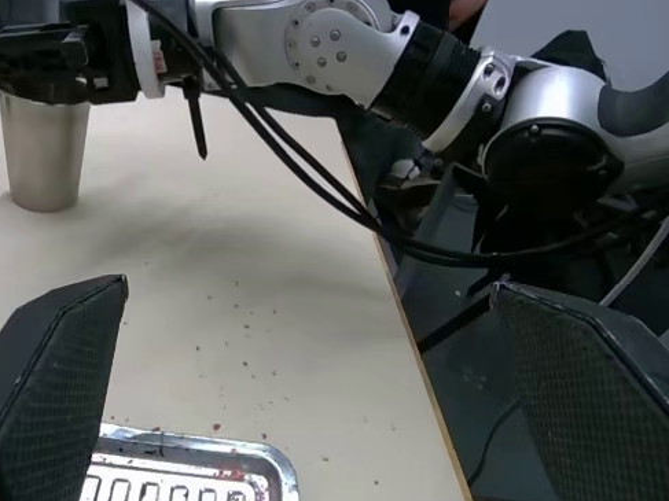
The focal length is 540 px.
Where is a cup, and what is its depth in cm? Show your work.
Location: (46, 135)
Endpoints: (5, 148), (81, 159)
Apparent size = √((81 − 5)² + (159 − 148)²) = 77 px
Actual size ≈ 4.9 cm
Depth = focal length × actual size ÷ apparent size = 540 × 4.9 ÷ 77 = 34.4 cm
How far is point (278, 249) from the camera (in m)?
0.411
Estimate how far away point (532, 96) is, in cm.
30.1
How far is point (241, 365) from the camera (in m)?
0.307
